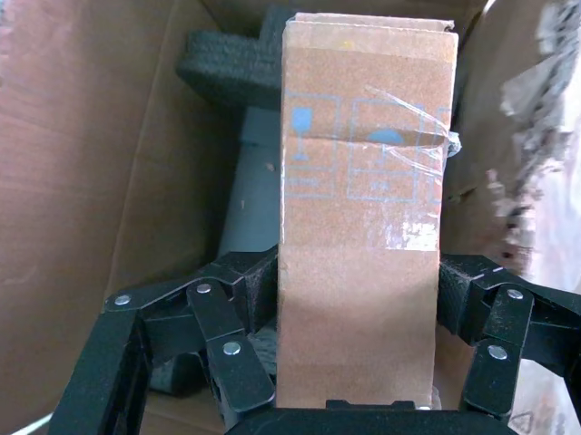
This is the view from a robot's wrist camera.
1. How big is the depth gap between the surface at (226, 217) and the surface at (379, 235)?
That's about 13.8 inches.
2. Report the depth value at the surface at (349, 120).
Looks like 4.7 inches.
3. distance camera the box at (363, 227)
I'd say 4.8 inches.
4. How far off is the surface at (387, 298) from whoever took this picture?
I'd say 4.9 inches.
